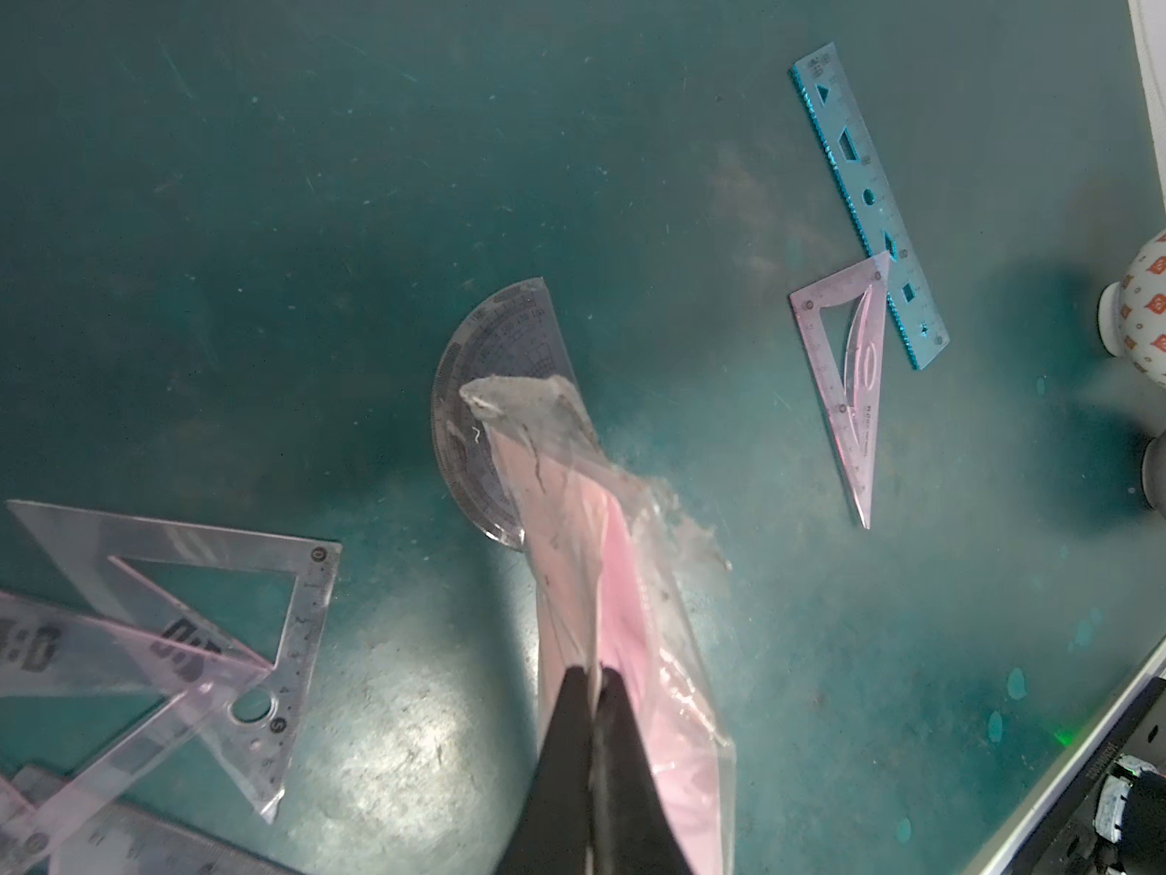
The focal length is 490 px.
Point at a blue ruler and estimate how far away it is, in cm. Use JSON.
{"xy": [819, 74], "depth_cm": 23.5}
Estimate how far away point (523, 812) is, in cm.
6.4
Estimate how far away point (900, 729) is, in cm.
25.3
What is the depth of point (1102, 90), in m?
0.339
